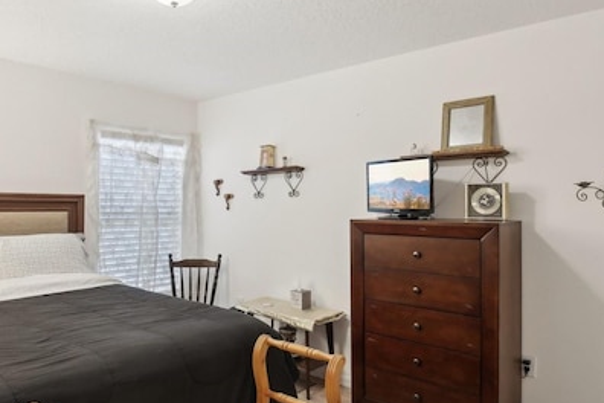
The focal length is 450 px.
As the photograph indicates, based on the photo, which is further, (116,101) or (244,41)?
(116,101)

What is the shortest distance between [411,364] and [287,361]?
2.94 ft

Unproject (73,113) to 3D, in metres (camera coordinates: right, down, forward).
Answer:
(-1.89, -0.73, 3.53)

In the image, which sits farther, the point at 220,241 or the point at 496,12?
the point at 220,241

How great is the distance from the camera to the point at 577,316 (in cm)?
272

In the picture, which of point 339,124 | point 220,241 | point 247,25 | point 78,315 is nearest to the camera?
point 78,315

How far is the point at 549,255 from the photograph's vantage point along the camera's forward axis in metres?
2.79

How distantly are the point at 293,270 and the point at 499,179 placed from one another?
1.69 m

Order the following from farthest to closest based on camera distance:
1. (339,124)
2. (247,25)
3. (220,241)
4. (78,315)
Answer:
1. (220,241)
2. (339,124)
3. (247,25)
4. (78,315)

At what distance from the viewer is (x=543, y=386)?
2.80 metres

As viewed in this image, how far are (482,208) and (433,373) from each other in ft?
3.28

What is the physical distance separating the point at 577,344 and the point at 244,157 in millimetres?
2750

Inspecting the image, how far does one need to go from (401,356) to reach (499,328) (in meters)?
0.55

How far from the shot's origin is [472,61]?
305cm

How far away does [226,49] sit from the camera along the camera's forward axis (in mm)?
3063

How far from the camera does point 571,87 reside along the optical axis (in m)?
2.76

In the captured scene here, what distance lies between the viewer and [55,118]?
340 centimetres

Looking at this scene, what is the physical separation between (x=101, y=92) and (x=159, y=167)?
2.80 ft

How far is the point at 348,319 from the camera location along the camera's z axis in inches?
139

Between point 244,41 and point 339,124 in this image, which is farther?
point 339,124

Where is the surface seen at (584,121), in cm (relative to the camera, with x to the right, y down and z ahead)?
(149, -43, 272)

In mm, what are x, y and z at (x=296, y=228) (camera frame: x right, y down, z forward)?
(-66, 225, 3831)

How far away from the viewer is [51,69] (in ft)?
11.0
